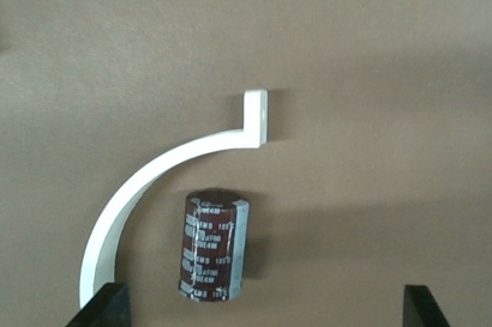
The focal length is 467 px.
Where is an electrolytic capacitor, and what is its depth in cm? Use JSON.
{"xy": [214, 246], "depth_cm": 20.7}
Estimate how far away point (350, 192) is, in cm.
23.1
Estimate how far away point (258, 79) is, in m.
0.22
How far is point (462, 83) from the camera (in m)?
0.22
